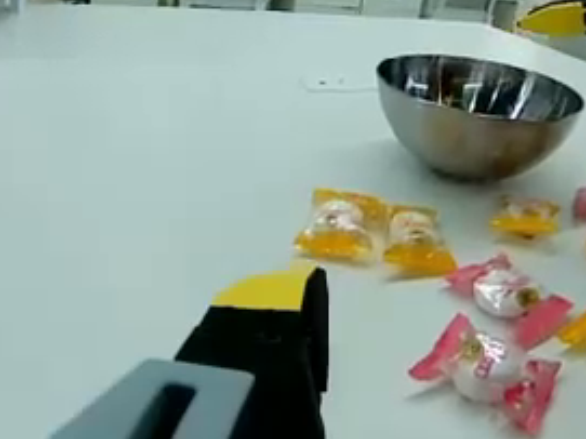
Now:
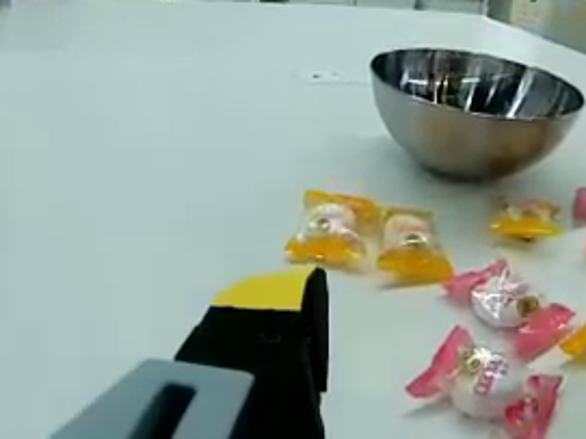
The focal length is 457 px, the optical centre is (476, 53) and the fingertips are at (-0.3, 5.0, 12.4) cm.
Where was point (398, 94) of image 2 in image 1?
[404, 96]
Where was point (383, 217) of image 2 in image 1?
[389, 214]
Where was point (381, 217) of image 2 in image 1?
[387, 214]
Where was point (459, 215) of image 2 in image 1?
[462, 213]
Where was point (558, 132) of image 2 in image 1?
[559, 134]
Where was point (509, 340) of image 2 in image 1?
[509, 328]
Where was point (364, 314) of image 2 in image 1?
[368, 306]
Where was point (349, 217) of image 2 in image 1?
[356, 213]
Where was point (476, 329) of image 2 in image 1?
[477, 318]
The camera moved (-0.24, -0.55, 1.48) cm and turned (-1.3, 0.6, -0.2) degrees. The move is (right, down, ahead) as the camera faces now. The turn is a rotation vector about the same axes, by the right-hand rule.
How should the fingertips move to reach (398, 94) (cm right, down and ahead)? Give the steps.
Match in image 1: (404, 96)
Lens distortion: small
Without the rotation = (404, 96) rotated by (1.3, -0.6, 0.2) degrees = (399, 85)
Shift in y = 85 - 94 = -9 px, too small to triangulate
Depth: about 34.3 cm
Right of the camera = (x - centre x) * depth / focal length = (398 - 476) * 34.3 / 457 = -5.9 cm
Down from the camera = (y - centre y) * depth / focal length = (94 - 53) * 34.3 / 457 = 3.1 cm
From the fingertips = (right, down, depth) - fingertips = (-5.9, 3.1, 34.3) - (-0.3, 5.0, 12.4) = (-5.6, -1.9, 21.9) cm
Between the fingers? no
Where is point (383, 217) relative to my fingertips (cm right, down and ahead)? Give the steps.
Match in image 1: (389, 214)
Lens distortion: small
Without the rotation = (389, 214) rotated by (1.3, -0.6, 0.2) degrees = (384, 202)
Shift in y = 202 - 217 = -15 px
Pixels from centre = 202 - 53 = 149 px
Depth = (focal length * move down - pixels from centre * move ahead) / shift = (457 * (-0.55) - 149 * 1.48) / (-15) = (-251.35 - 220.52) / (-15) = -471.87 / (-15) = 31.5 cm
Right of the camera: about -6.8 cm
Down from the camera: about 12.0 cm
From the fingertips = (right, down, depth) - fingertips = (-6.8, 12.0, 31.5) - (-0.3, 5.0, 12.4) = (-6.5, 7.0, 19.1) cm
Between the fingers? no
